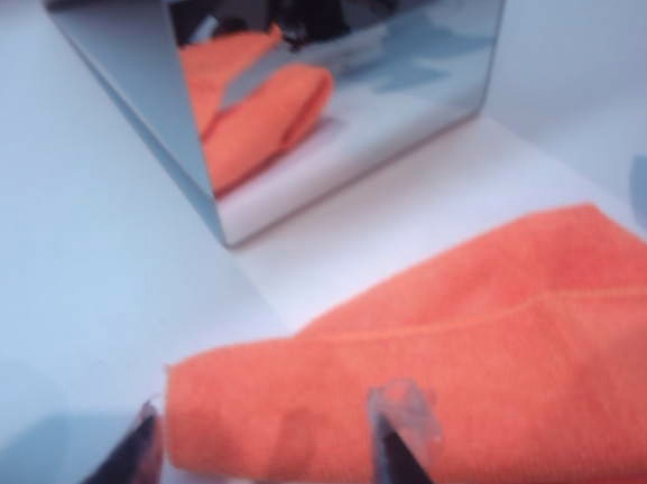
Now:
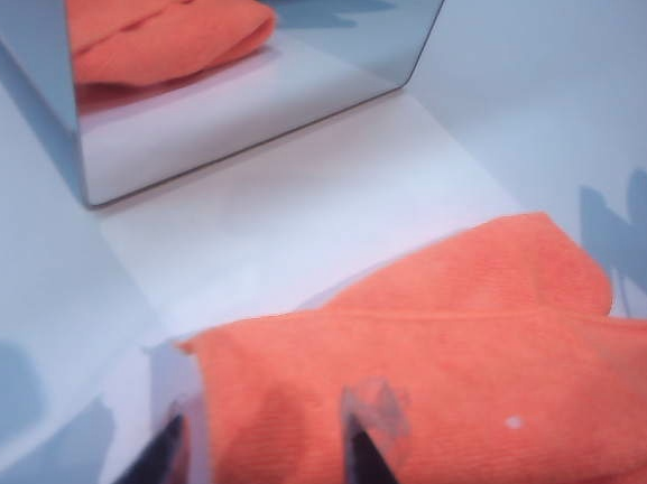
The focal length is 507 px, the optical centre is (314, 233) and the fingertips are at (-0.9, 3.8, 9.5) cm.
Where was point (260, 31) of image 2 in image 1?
[319, 95]
